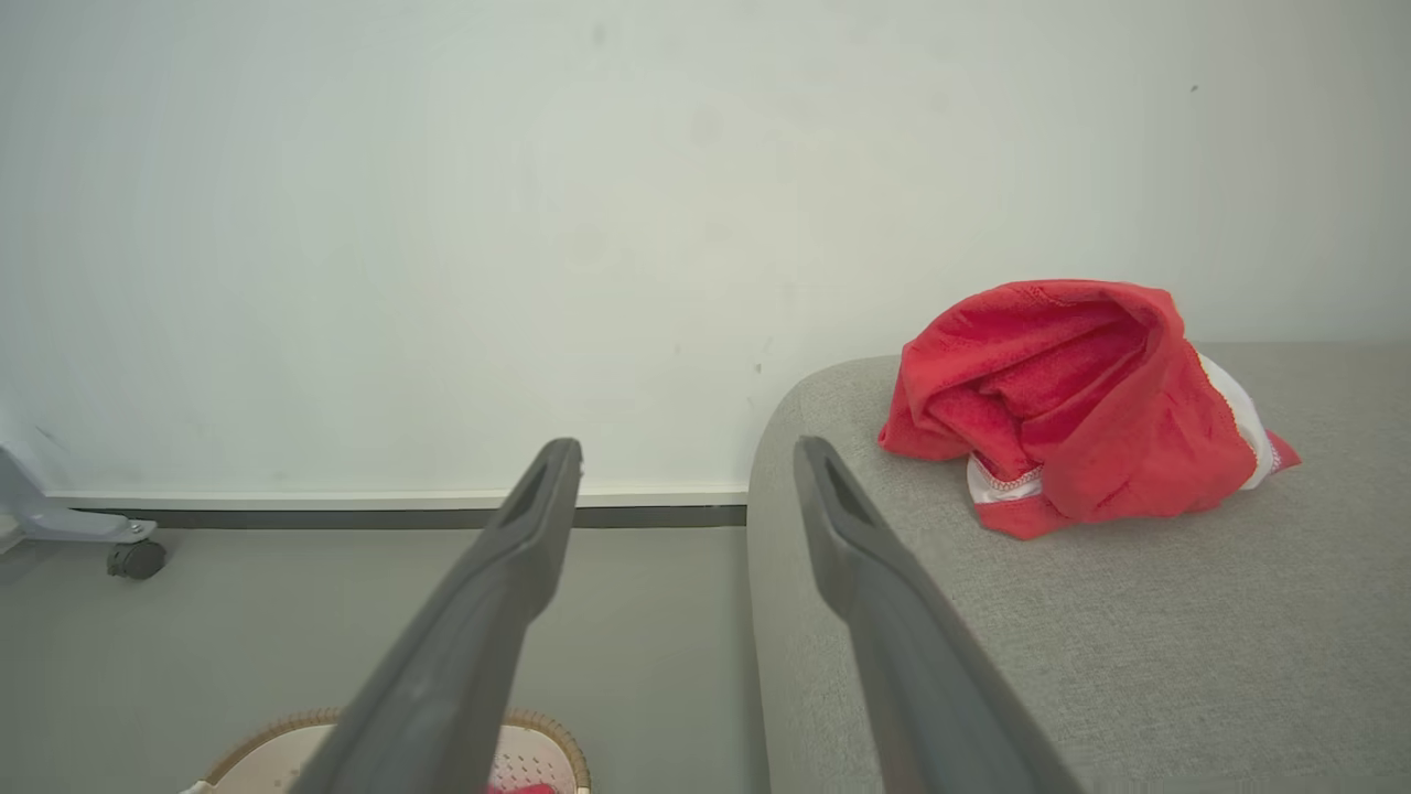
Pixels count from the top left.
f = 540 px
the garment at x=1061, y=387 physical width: 11.4 centimeters.
